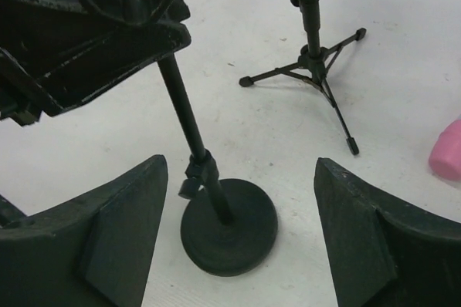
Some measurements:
> Turned upside down, would this picture show the glossy pink plastic microphone on the gripper's right?
No.
> Ignoring the half of the frame that the glossy pink plastic microphone is missing from, which half remains to look at, left or right?
Right.
